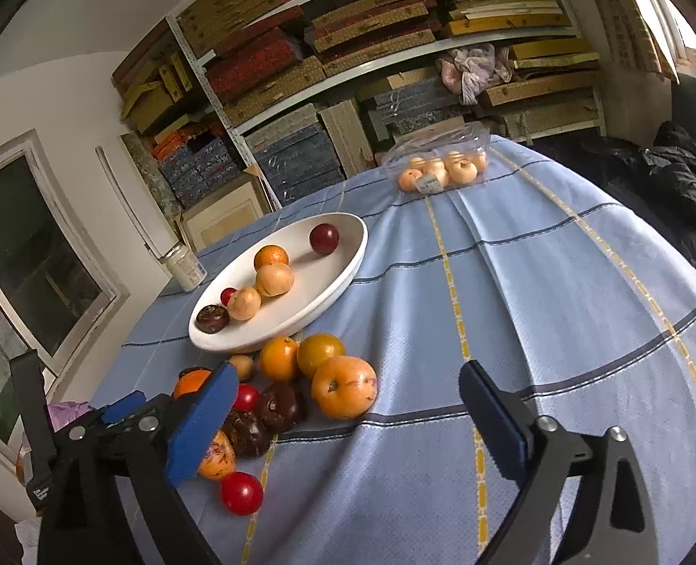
the spot at pixel column 267, row 224 further than 1 metre from cam
Yes or no? Answer: no
Estimate the distance from the camera to the spot at pixel column 527, row 427. Tell me briefly. Answer: 0.062 metres or so.
Please report the distance between the lens and the spot at pixel column 469, row 133. Tell me briefly. Answer: 0.351 metres from the camera.
Find the depth of the spot at pixel column 245, row 213. Tell me briefly. Answer: Maybe 1.383 metres.
Identify the one closer to the camera: the spot at pixel column 149, row 158 or the spot at pixel column 535, row 227. Tell me briefly. Answer: Pretty sure it's the spot at pixel column 535, row 227.
